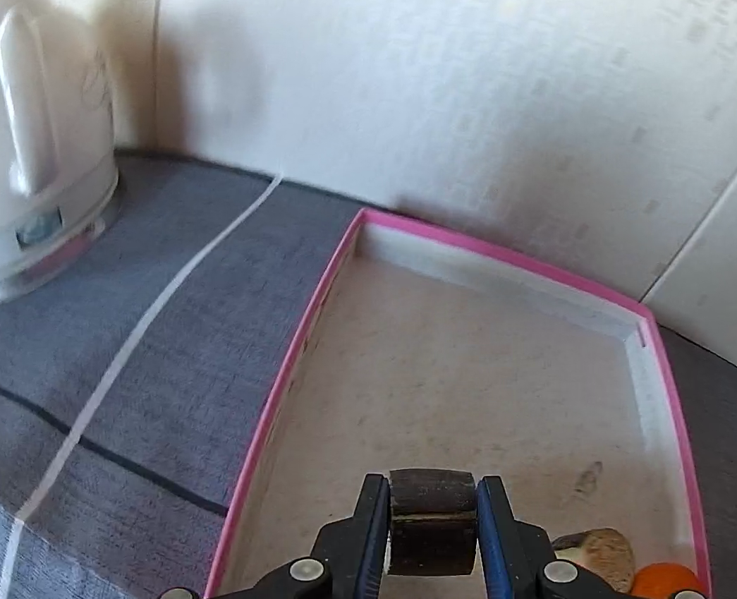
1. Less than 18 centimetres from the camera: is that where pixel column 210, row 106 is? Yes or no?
No
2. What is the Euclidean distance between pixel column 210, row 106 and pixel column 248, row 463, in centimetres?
Roughly 25.4 centimetres
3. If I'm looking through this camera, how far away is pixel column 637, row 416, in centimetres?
Roughly 20.3 centimetres
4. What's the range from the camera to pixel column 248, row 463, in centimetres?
Roughly 12.6 centimetres
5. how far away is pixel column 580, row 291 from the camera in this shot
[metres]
Roughly 0.234 metres
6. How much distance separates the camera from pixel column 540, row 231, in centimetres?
Roughly 26.4 centimetres
